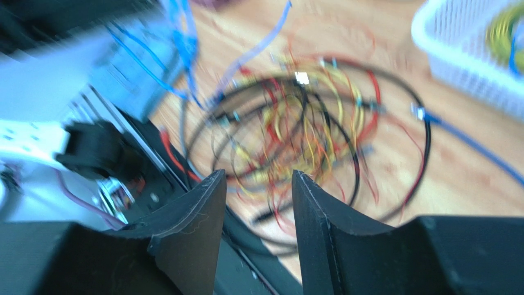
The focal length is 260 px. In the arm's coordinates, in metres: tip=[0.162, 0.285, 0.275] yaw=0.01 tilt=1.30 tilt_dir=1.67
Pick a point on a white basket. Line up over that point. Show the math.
White basket: pixel (452, 21)
Going straight down, the gripper lands at: (317, 226)
Gap right in the picture ≈ 0.214 m
Gap up in the picture ≈ 0.253 m
Picture right, in the arm's axes = (cos(yaw), sin(yaw)) = (cos(0.01), sin(0.01)) = (1.000, 0.010)
Picture up, in the arm's axes = (-sin(yaw), cos(yaw)) = (-0.010, 1.000)
Move = gap right * picture right + gap up * picture up = 0.214 * (1.000, 0.010) + 0.253 * (-0.010, 1.000) = (0.211, 0.255) m
New position = tip + move = (0.162, 0.285) + (0.211, 0.255) = (0.373, 0.540) m
Distance to move = sqrt(0.211^2 + 0.255^2) = 0.331 m
Already lined up (within 0.02 m)? 0.331 >= 0.02, so no
